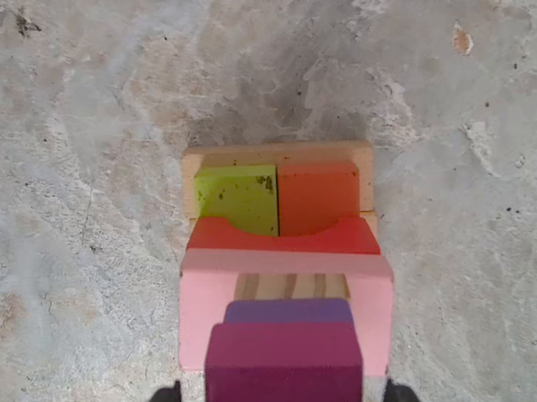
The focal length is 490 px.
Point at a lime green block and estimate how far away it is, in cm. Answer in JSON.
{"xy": [236, 193], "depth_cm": 18.0}
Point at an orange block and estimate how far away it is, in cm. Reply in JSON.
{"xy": [319, 189], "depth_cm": 18.0}
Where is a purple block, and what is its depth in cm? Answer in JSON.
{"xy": [280, 370], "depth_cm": 9.1}
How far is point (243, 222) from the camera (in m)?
0.181
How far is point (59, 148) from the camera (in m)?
0.207
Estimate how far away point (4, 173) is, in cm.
20.8
